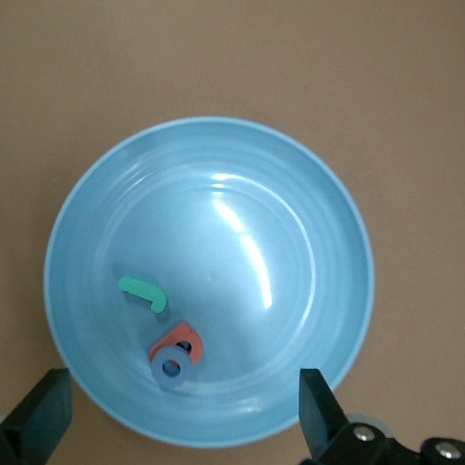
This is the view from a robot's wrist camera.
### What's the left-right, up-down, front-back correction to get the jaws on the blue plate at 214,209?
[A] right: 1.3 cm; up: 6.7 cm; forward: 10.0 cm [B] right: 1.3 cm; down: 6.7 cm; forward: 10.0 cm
[A]

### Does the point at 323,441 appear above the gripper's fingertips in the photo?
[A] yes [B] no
[B]

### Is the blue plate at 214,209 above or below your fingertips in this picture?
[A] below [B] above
[B]

